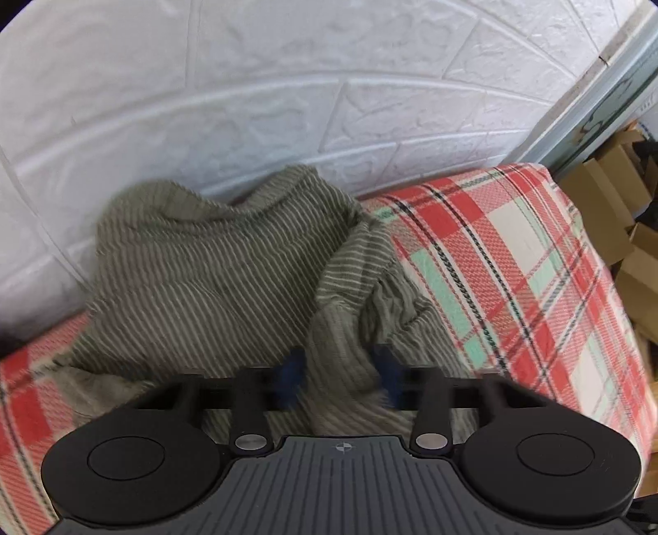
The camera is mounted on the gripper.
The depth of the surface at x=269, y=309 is 165 millimeters.
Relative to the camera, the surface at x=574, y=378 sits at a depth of 255 millimeters.
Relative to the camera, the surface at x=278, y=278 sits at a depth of 173 millimeters.
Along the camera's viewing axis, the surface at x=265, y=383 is 87 millimeters out.
